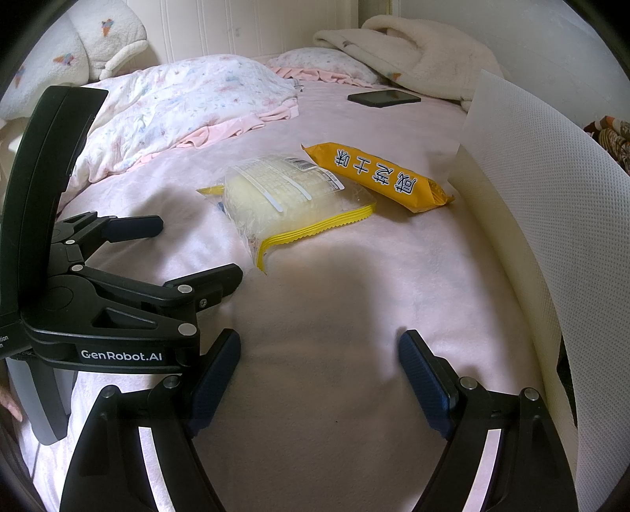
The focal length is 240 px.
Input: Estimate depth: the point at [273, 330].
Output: 11.2 centimeters
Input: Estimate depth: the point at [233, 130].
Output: 29.5 centimeters
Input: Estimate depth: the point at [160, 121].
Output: 27.2 centimeters
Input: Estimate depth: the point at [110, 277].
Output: 8.1 centimeters
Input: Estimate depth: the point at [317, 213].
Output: 14.2 centimeters
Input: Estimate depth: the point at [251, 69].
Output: 35.7 centimeters
